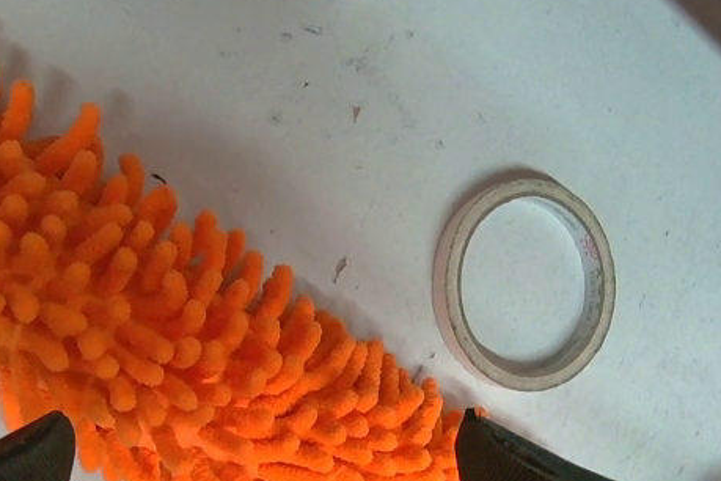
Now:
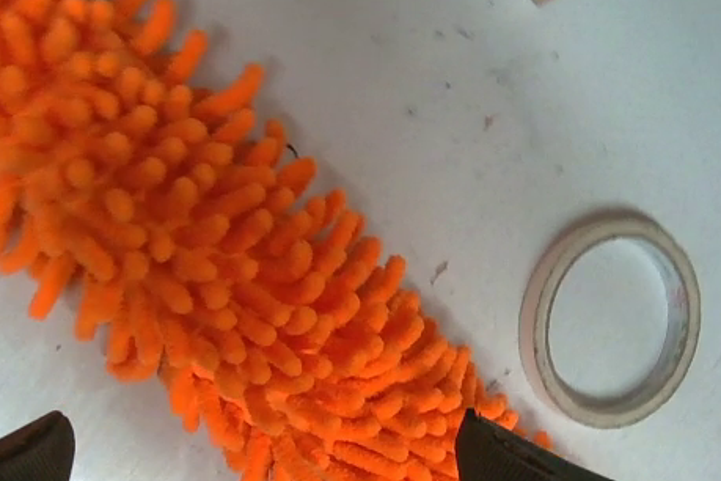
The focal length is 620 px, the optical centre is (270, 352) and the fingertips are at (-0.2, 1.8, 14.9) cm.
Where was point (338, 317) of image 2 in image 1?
[228, 340]
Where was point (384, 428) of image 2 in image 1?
[304, 441]
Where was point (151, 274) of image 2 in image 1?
[25, 336]
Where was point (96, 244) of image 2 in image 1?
out of view
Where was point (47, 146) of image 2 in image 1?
out of view
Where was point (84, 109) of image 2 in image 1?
out of view
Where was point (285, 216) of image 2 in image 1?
[150, 250]
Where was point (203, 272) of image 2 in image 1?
[72, 325]
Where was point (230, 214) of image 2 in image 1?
[90, 260]
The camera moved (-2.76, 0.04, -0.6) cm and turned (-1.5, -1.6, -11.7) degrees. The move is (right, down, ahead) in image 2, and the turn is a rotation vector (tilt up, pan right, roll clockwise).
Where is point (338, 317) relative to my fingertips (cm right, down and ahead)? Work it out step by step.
In image 1: (228, 340)
Lens distortion: small
Corrected for the turn = (228, 340) rotated by (1.5, 1.6, 11.7) degrees = (250, 317)
Shift in x = 250 − 338 = -88 px
Pixels from centre = 250 − 270 = -20 px
Depth = (focal length × move right − pixels from centre × move ahead) ÷ shift = (620 × (-2.76) − (-20) × (-0.6)) ÷ (-88) = (-1711.2 − 12) ÷ (-88) = -1723.2 ÷ (-88) = 19.6 cm
Right of the camera = (x − centre x) × depth ÷ focal length = (338 − 270) × 19.6 ÷ 620 = 2.1 cm
Down from the camera = (y − centre y) × depth ÷ focal length = (317 − 352) × 19.6 ÷ 620 = -1.1 cm
Offset = (right, down, depth) − fingertips = (2.1, -1.1, 19.6) − (-0.2, 1.8, 14.9) = (2.3, -2.9, 4.7) cm
Is that point where the fingertips would close? no
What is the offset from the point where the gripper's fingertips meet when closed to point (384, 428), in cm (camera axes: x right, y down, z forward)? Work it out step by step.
In image 1: (304, 441)
Lens distortion: small
Corrected for the turn = (304, 441) rotated by (1.5, 1.6, 11.7) degrees = (304, 432)
Shift in x = 304 − 384 = -80 px
Pixels from centre = 304 − 270 = 34 px
Depth = (focal length × move right − pixels from centre × move ahead) ÷ shift = (620 × (-2.76) − 34 × (-0.6)) ÷ (-80) = (-1711.2 − (-20.4)) ÷ (-80) = -1690.8 ÷ (-80) = 21.1 cm
Right of the camera = (x − centre x) × depth ÷ focal length = (384 − 270) × 21.1 ÷ 620 = 3.9 cm
Down from the camera = (y − centre y) × depth ÷ focal length = (428 − 352) × 21.1 ÷ 620 = 2.6 cm
Offset = (right, down, depth) − fingertips = (3.9, 2.6, 21.1) − (-0.2, 1.8, 14.9) = (4.1, 0.8, 6.2) cm
Is that point where the fingertips would close? no
